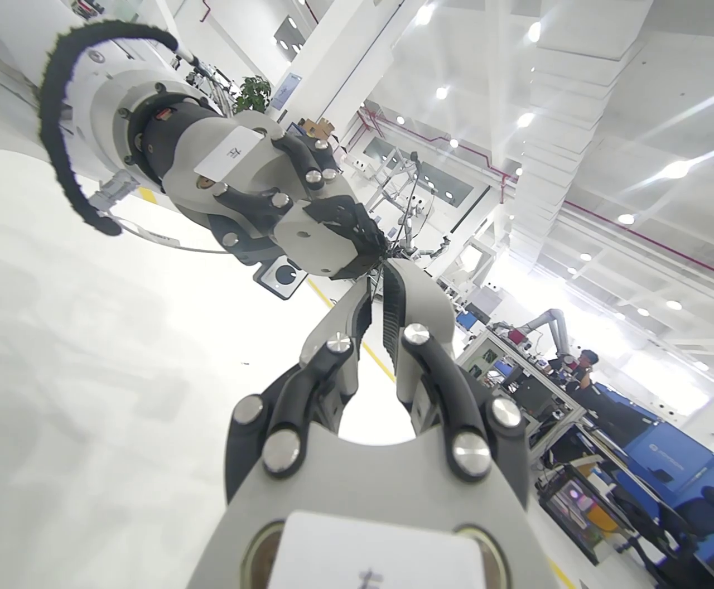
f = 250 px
Input: I want to know how far pixel [419, 307] is from pixel [517, 319]. (Unit: m)
Output: Roughly 7.30 m in a straight line.
Input: Depth estimate for pixel [190, 308], please. (Unit: m)
Output: Its depth is about 0.40 m.
Input: What's the range from the camera to pixel [545, 216]? (Unit: m)
Output: It's about 5.66 m away.
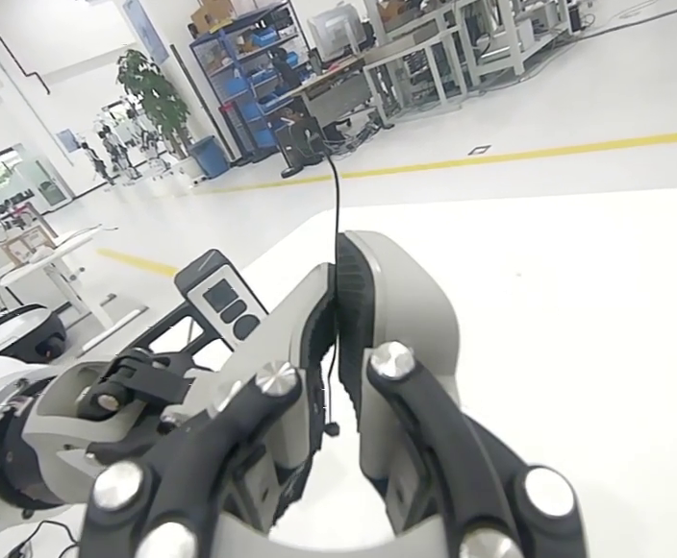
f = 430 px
Input: I want to know how far pixel [505, 58] is from pixel [134, 5]. (Unit: m)
Output: Roughly 3.93 m in a straight line.
Input: Depth estimate for pixel [134, 5], please. (Unit: m)
Output: Its depth is about 4.50 m.
Input: What's the range from the camera to pixel [659, 422]? (Unit: m)
Output: It's about 0.29 m away.
